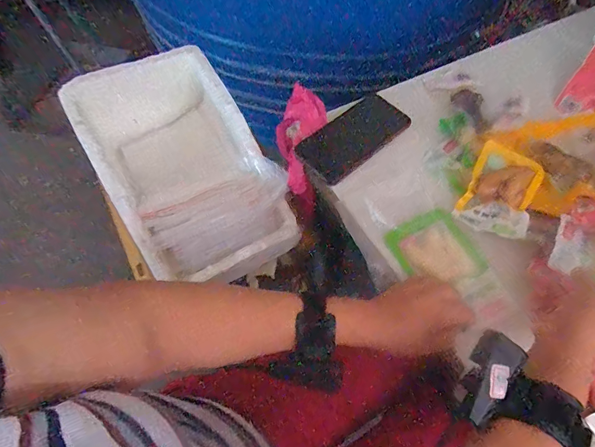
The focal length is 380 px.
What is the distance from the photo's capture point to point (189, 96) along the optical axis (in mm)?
669

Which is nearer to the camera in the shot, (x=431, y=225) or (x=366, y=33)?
(x=431, y=225)

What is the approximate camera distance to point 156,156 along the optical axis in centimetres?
68.0

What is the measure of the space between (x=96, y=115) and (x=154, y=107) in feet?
0.279

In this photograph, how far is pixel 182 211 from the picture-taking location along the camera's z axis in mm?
553

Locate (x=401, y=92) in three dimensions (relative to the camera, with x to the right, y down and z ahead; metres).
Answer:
(0.154, -0.192, 0.552)

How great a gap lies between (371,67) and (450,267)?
1.906ft

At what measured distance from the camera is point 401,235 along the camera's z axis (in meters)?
0.427

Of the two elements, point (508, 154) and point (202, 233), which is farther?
point (202, 233)

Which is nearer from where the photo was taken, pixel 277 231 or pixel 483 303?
pixel 483 303

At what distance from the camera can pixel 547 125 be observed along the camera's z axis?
0.492 m

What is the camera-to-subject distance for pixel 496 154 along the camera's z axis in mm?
448

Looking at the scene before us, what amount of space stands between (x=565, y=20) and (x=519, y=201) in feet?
1.418

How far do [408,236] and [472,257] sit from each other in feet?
0.247

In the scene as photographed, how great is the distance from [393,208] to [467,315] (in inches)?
6.04

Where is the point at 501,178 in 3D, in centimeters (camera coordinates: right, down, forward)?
(24.6, -5.3, 43.2)

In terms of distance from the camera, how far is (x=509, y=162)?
44.3 cm

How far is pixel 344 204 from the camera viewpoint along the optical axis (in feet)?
1.473

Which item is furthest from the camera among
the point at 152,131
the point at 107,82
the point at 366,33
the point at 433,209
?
the point at 366,33

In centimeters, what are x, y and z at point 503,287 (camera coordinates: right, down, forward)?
(22.0, 6.9, 37.6)

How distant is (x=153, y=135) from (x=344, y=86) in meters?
0.434

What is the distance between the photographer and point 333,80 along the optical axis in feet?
2.801

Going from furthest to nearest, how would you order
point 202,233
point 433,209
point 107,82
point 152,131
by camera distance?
point 152,131 → point 107,82 → point 202,233 → point 433,209
